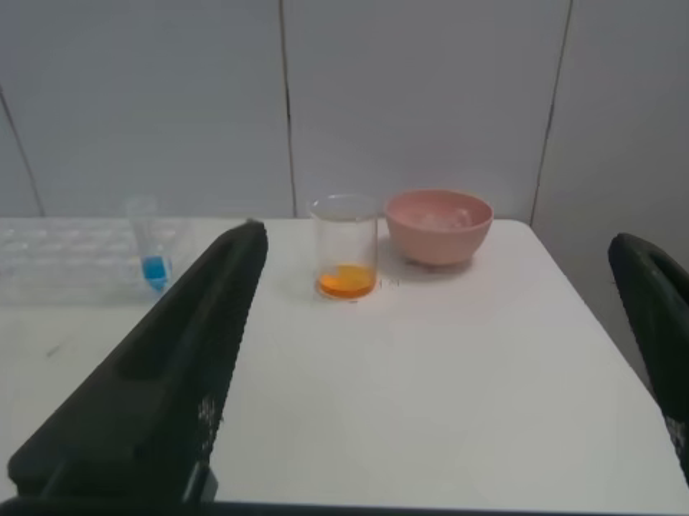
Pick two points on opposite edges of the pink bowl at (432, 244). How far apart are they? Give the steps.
Real size ≈ 12.8 cm
Edges: (388, 227), (488, 227)
Size in pixels = 488 − 388 = 100 px
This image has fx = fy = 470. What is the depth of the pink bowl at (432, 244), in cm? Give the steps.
Depth = focal length × real size ÷ size in pixels = 470 × 12.8 ÷ 100 = 60.2 cm
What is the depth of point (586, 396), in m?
0.434
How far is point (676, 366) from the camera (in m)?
0.091
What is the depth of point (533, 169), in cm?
75.8
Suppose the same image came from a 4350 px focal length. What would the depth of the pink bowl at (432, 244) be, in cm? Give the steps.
Depth = focal length × real size ÷ size in pixels = 4350 × 12.8 ÷ 100 = 556.8 cm
